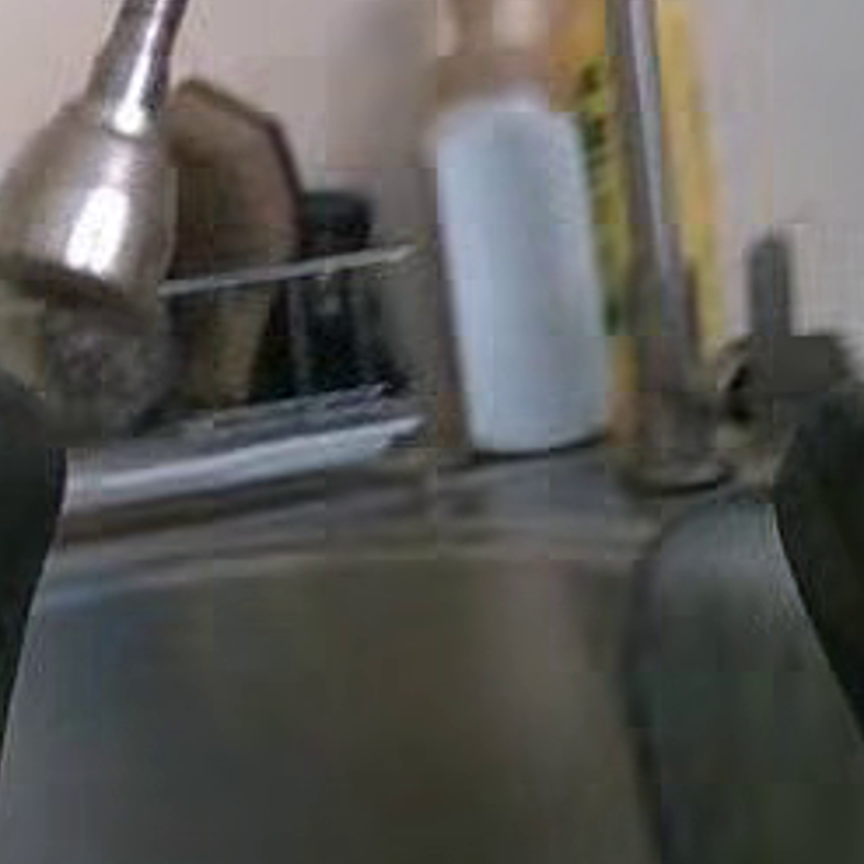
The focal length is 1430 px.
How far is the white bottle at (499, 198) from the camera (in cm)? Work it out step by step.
True size ~ 5.7 cm
Edges: (437, 207), (586, 186)
Size in the image = sqrt((586 - 437)**2 + (207 - 186)**2) = 150 px
Depth = focal length * true size / size in the image = 1430 * 5.7 / 150 = 54.3 cm
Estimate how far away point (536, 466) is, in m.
0.532
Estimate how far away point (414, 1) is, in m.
0.590
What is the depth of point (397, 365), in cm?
54.1
